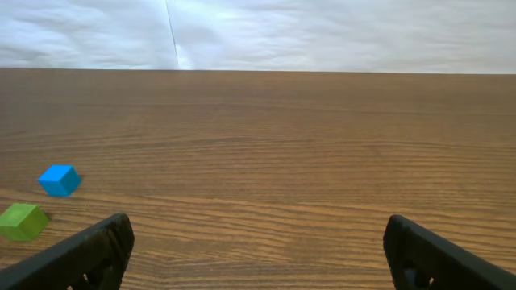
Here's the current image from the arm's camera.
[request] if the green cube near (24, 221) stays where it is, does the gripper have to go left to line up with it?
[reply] yes
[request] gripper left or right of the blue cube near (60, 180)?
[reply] right
